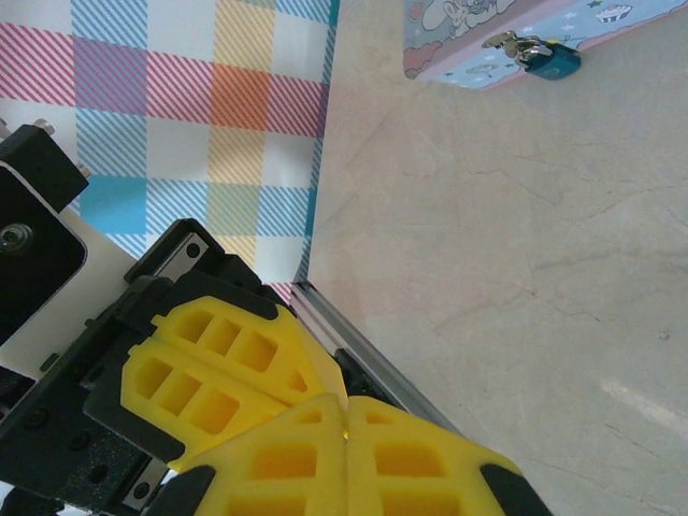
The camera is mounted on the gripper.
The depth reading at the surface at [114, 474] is 5.5 in.
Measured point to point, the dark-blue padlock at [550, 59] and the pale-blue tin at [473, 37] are 2.1 in apart.
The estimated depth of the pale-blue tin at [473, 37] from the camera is 10.5 in.
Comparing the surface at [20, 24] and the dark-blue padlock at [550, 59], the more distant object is the surface at [20, 24].
